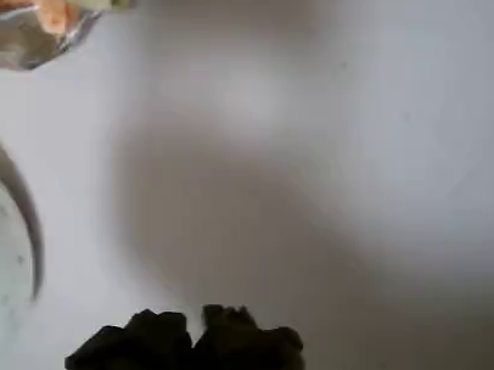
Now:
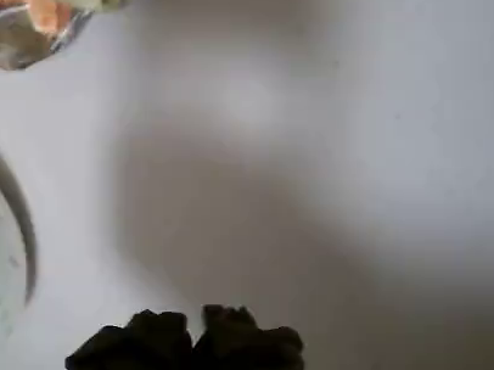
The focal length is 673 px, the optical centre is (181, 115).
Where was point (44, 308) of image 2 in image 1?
[49, 306]
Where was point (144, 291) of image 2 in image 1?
[146, 291]
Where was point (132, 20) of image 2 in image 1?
[139, 20]
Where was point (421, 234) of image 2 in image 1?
[422, 233]
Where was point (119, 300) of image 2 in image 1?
[124, 298]
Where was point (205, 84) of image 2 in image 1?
[210, 84]
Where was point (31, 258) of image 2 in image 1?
[37, 256]
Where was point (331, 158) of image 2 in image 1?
[334, 158]
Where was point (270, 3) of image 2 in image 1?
[275, 4]
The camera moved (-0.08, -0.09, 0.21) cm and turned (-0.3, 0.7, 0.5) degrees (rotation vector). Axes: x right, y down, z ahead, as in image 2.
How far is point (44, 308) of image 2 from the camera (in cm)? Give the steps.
Same point in image 1: (49, 306)
Lens distortion: too large to triangulate
Depth by eye ≈ 25.3 cm
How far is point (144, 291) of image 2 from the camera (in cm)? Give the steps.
Same point in image 1: (146, 291)
Lens distortion: too large to triangulate
Depth by eye ≈ 20.4 cm
